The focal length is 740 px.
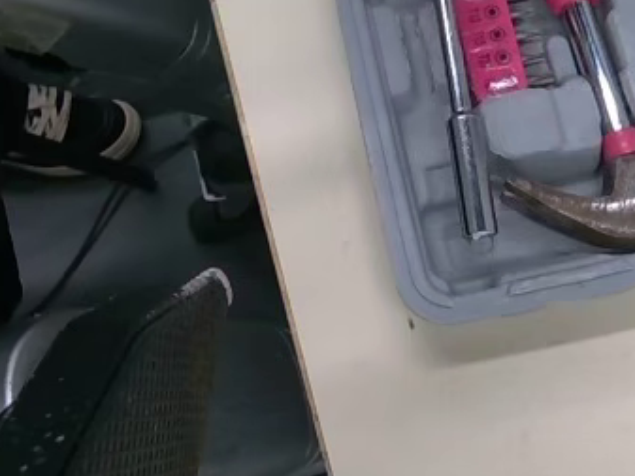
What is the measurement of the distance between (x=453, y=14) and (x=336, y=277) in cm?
8.4

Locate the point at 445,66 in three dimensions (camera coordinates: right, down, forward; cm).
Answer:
(3.7, -5.0, 21.2)

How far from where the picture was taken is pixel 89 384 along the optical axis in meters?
0.07

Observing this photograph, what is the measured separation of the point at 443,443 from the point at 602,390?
0.155ft

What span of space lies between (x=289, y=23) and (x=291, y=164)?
4.8 cm

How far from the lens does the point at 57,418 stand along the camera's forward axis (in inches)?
2.62

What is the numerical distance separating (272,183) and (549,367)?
98 mm

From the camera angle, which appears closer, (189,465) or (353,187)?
(189,465)

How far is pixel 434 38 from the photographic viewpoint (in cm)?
21.7

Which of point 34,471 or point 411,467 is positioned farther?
point 411,467

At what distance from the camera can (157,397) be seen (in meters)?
0.08

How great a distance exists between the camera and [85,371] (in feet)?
0.23

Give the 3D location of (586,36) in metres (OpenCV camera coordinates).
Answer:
(0.080, -0.060, 0.211)

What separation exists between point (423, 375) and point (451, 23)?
102 millimetres

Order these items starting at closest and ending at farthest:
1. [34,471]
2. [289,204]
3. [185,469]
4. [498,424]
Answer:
[34,471] → [185,469] → [498,424] → [289,204]

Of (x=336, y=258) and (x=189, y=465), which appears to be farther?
(x=336, y=258)

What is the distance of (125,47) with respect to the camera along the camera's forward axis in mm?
408

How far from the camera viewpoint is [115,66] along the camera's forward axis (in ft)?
1.39

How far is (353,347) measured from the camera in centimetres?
21.1

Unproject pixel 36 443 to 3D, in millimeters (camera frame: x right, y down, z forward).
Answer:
(-23, 17, 64)

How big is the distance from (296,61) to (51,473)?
0.628 ft

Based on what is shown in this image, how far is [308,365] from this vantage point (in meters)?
0.21

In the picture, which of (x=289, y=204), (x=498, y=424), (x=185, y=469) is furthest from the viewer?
(x=289, y=204)
